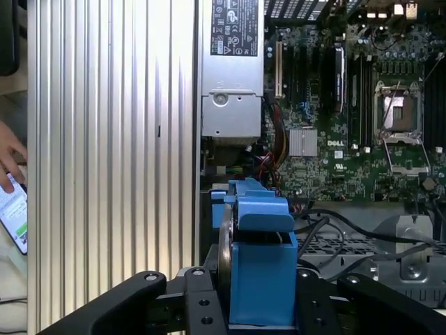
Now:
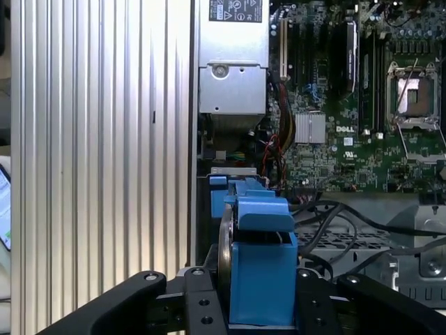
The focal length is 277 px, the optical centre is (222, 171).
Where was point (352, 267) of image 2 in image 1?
[339, 271]
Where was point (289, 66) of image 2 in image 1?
[284, 86]
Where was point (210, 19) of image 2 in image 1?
[211, 54]
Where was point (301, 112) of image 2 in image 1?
[295, 128]
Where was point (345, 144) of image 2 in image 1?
[335, 157]
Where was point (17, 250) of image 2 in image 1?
[32, 254]
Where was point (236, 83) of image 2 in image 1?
[234, 109]
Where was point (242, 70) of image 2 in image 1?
[239, 98]
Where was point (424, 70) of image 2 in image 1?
[408, 88]
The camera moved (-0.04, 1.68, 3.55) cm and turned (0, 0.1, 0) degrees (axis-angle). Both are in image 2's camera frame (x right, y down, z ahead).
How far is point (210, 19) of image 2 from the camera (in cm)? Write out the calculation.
In image 1: (211, 54)
Lens distortion: small
Without the rotation = (211, 54) rotated by (0, -0.1, 0) degrees = (211, 54)
Disparity in y = 54 - 19 = 35 px
Pixels from centre = 54 - 171 = -117 px
Depth = (focal length × move down - pixels from centre × move ahead) / disparity = (277 × 1.68 - (-117) × 3.55) / 35 = (465.36 - (-415.35)) / 35 = 880.71 / 35 = 25.2 cm
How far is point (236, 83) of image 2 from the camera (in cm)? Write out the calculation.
In image 1: (234, 109)
Lens distortion: small
Without the rotation = (234, 109) rotated by (0, -0.1, 0) degrees = (234, 109)
Disparity in y = 109 - 83 = 26 px
Pixels from centre = 109 - 171 = -62 px
Depth = (focal length × move down - pixels from centre × move ahead) / disparity = (277 × 1.68 - (-62) × 3.55) / 26 = (465.36 - (-220.1)) / 26 = 685.46 / 26 = 26.4 cm
